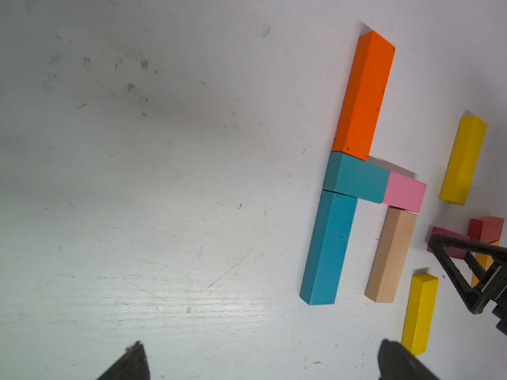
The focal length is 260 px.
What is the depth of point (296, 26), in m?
0.182
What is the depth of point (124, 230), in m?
0.155
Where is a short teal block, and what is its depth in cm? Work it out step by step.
Location: (335, 213)
Endpoints: (315, 304), (340, 194)
Span in the image = sqrt((340 - 315)**2 + (304 - 194)**2) = 113 px
True span ~ 8.9 cm
Distance from the camera = focal length * true span / span in the image = 260 * 8.9 / 113 = 20.5 cm
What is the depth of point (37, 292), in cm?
14.1
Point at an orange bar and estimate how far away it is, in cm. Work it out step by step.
Location: (374, 52)
Endpoints: (346, 90), (382, 99)
Span in the image = sqrt((382 - 346)**2 + (99 - 90)**2) = 37 px
True span ~ 3.1 cm
Distance from the camera = focal length * true span / span in the image = 260 * 3.1 / 37 = 21.8 cm
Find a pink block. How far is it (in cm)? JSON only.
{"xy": [406, 190], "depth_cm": 25.0}
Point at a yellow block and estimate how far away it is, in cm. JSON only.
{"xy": [471, 133], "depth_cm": 29.0}
